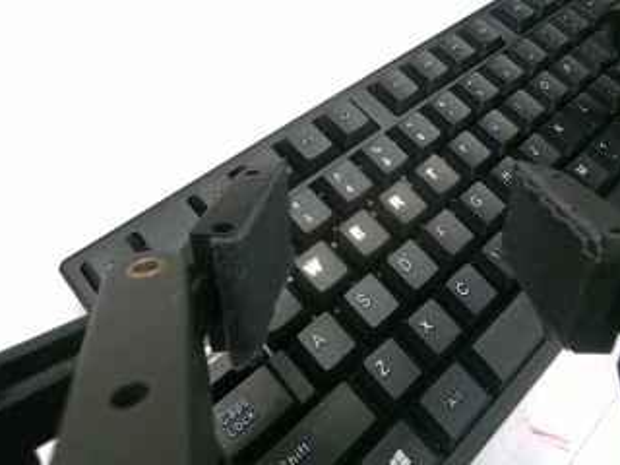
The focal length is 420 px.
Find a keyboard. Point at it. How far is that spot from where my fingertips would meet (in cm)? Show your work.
Where the fingertips would meet: at (388, 214), depth: about 10.8 cm
Keyboard: at (411, 353), depth: about 13.1 cm
Ahead = object depth - fingertip depth = 13.1 - 10.8 = 2.3 cm
Right of the fingertips: about 0.8 cm
Down from the fingertips: about 4.2 cm
Straight-line distance = sqrt(ahead^2 + right^2 + down^2) = sqrt(2.3^2 + 0.8^2 + 4.2^2) = 4.9 cm
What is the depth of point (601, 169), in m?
0.170
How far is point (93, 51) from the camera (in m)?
0.191
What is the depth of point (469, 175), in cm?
16.2
